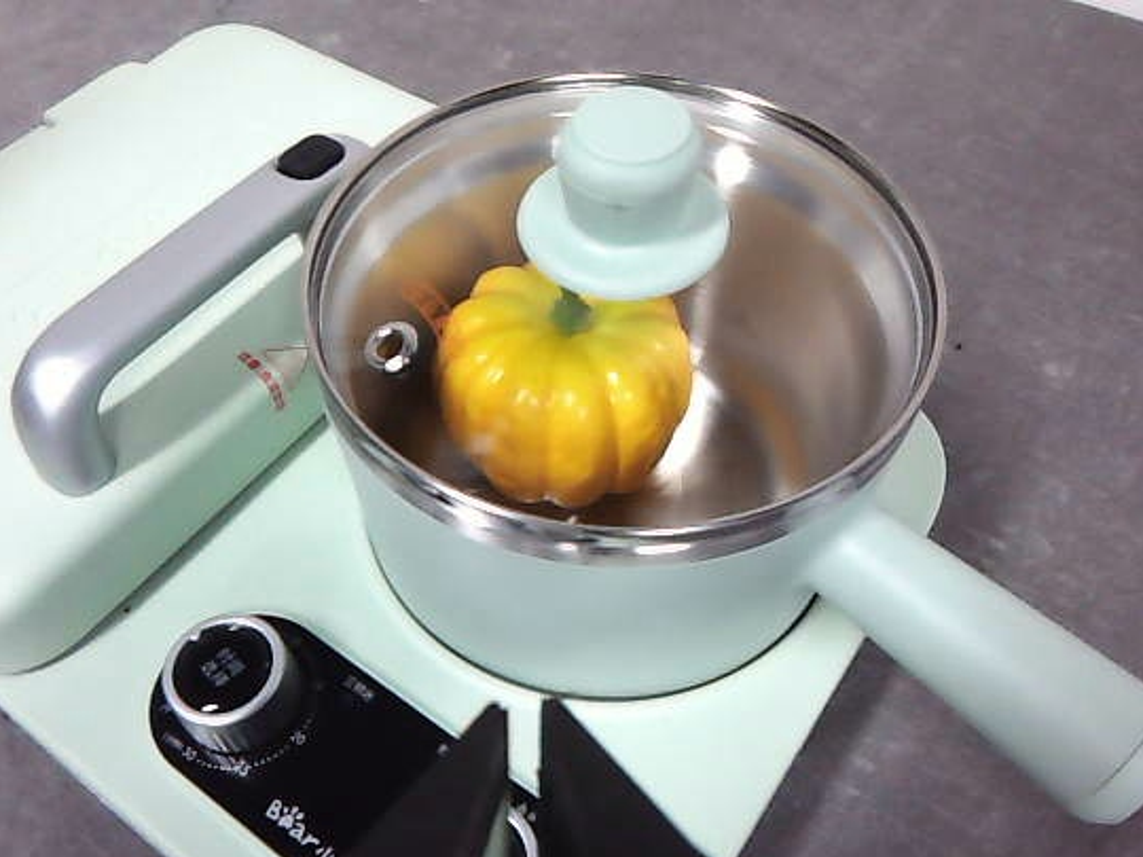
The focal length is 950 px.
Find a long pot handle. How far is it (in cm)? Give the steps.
Position in the image: (1089, 731)
Opposite edges: (955, 709), (1037, 615)
Apparent size = sqrt((1037 - 955)**2 + (709 - 615)**2) = 125 px
Physical size ~ 2.8 cm
Distance from the camera = focal length * physical size / apparent size = 950 * 2.8 / 125 = 21.3 cm
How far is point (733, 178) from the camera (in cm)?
26.8
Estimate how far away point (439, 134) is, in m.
0.27
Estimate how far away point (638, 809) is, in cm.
9.1
